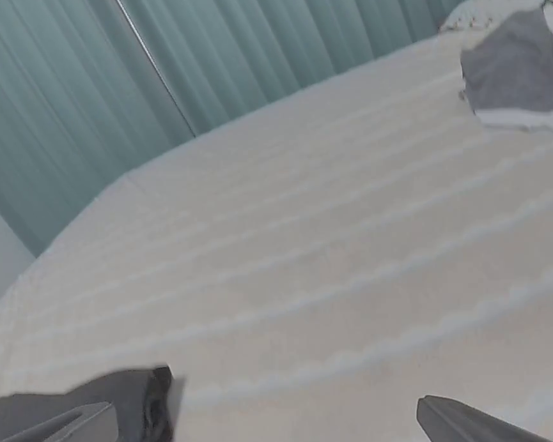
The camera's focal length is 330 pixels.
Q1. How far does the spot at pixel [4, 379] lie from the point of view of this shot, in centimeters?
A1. I'd estimate 39.5 cm.

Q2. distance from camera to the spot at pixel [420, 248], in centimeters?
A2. 29.0 cm or so.

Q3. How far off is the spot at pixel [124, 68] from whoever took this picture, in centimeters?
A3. Roughly 154.1 cm from the viewpoint.

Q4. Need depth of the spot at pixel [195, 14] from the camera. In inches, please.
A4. It's roughly 55.9 in from the lens.

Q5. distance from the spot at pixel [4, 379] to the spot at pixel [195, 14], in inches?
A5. Best guess: 63.5 in.

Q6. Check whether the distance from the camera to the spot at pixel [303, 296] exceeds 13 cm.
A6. Yes.

